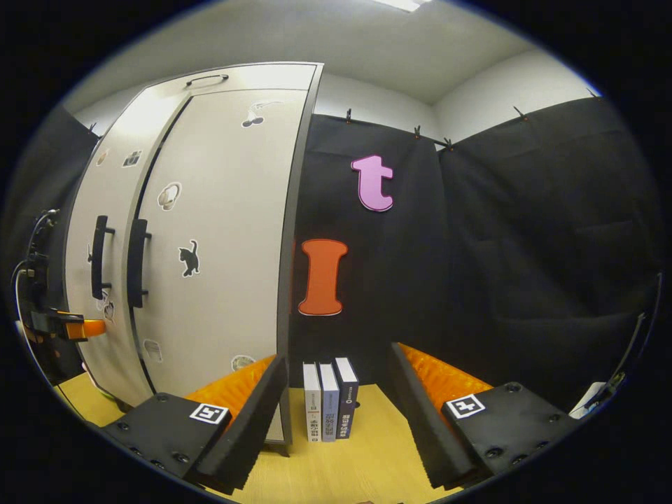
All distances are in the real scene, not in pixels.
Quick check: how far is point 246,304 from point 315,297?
58.0 cm

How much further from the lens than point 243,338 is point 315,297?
57.2 cm

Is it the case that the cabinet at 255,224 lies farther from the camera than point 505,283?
no

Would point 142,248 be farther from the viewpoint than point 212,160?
no

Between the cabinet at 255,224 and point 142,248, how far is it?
17.4 cm

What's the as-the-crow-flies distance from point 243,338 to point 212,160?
31.4 cm

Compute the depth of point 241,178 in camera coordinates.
29.9 cm

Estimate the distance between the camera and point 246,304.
28.8 cm

